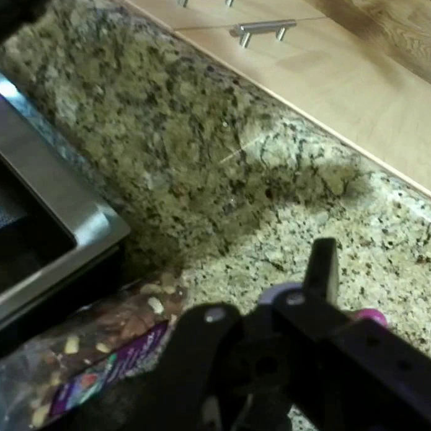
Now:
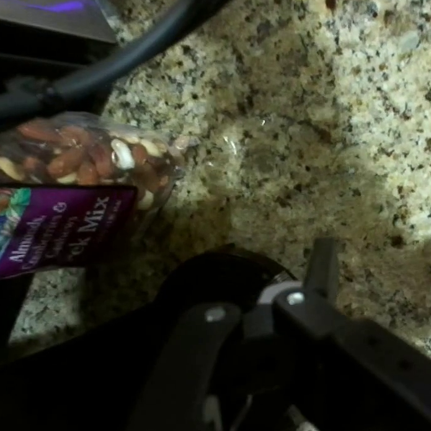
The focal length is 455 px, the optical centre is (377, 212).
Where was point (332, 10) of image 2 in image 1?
[271, 199]
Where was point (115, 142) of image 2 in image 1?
[150, 300]
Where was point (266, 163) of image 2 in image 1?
[244, 282]
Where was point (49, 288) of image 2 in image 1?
hidden
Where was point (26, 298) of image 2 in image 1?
hidden
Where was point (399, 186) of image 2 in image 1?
hidden
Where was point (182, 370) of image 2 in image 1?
on the gripper
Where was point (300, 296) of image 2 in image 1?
on the gripper
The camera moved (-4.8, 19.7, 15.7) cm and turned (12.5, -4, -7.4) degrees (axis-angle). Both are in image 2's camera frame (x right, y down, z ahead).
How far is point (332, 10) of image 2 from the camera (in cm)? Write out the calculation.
Match in image 1: (271, 199)
Lens distortion: small
With the camera's turn undone = (271, 199) rotated by (-12.5, 4, 7.4) degrees = (299, 287)
Shift in y = 287 - 10 = 277 px
Pixels from centre = 287 - 212 = 75 px
Depth = (focal length * move down - pixels from centre * move ahead) / shift = (455 * 19.7 - 75 * 15.7) / 277 = (8963.5 - 1177.5) / 277 = 7786 / 277 = 28.1 cm
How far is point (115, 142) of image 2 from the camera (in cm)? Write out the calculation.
Match in image 1: (150, 300)
Lens distortion: small
With the camera's turn undone = (150, 300) rotated by (-12.5, 4, 7.4) degrees = (160, 374)
Shift in y = 374 - 142 = 232 px
Pixels from centre = 374 - 212 = 162 px
Depth = (focal length * move down - pixels from centre * move ahead) / shift = (455 * 19.7 - 162 * 15.7) / 232 = (8963.5 - 2543.4) / 232 = 6420.1 / 232 = 27.7 cm
